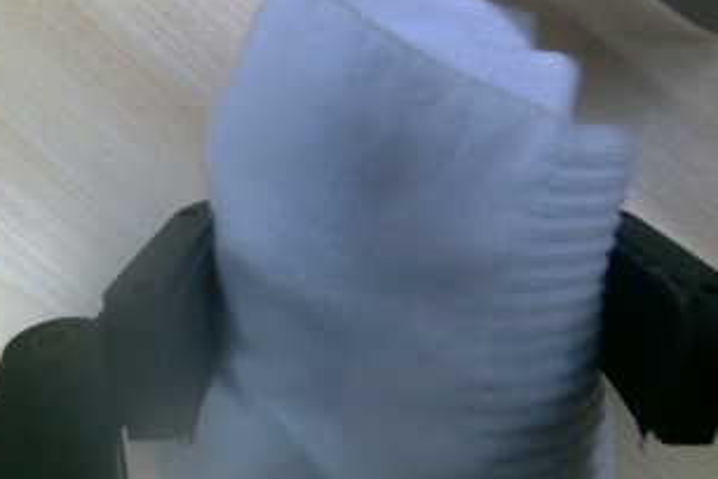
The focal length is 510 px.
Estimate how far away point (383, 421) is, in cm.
7.9
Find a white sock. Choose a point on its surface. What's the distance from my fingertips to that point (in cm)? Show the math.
Where the fingertips would meet: pixel (391, 228), depth ≈ 11.2 cm
White sock: pixel (407, 259), depth ≈ 7.6 cm
Forward = object depth - fingertip depth = 7.6 - 11.2 = -3.6 cm
Right of the fingertips ≈ 0.0 cm
Down from the fingertips ≈ 0.2 cm
Total distance = √(forward² + right² + down²) = √((-3.6)² + 0.0² + 0.2²) = 3.6 cm
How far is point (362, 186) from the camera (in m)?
0.076
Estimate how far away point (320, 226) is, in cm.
7.7
